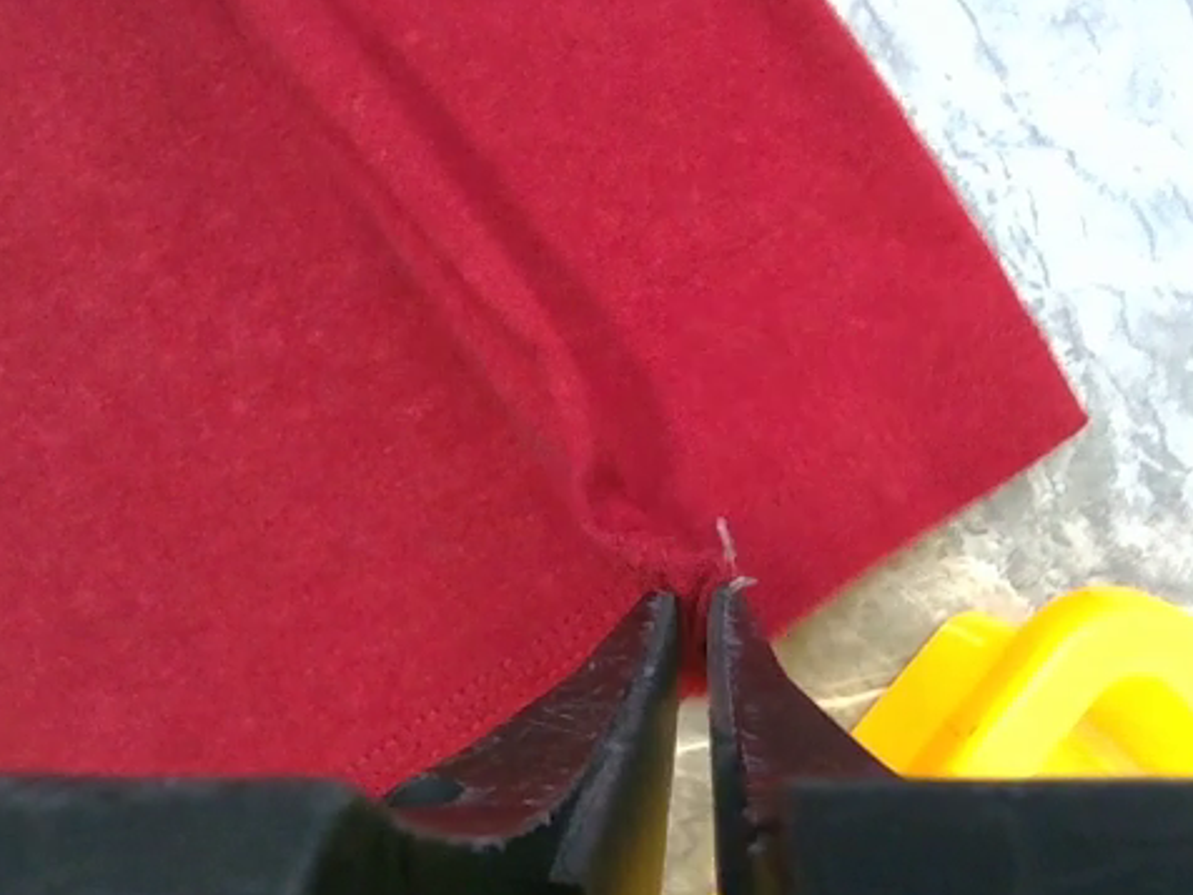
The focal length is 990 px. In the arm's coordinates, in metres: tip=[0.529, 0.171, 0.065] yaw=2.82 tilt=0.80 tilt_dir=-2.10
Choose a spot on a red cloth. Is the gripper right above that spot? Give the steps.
Red cloth: at (392, 259)
Where the gripper would land: (659, 570)
Error right in the image ≈ -0.046 m
Error up in the image ≈ 0.057 m
Image right, in the arm's axes = (cos(yaw), sin(yaw)) = (cos(2.82), sin(2.82)) = (-0.949, 0.316)
Image up, in the arm's axes = (-sin(yaw), cos(yaw)) = (-0.316, -0.949)
Move = error right * image right + error up * image up = -0.046 * (-0.949, 0.316) + 0.057 * (-0.316, -0.949) = (0.026, -0.069) m
New position = tip + move = (0.529, 0.171) + (0.026, -0.069) = (0.555, 0.102) m
Distance to move = sqrt(0.026^2 + (-0.069)^2) = 0.074 m
Lined up (within 0.02 m)? 0.074 >= 0.02, so no
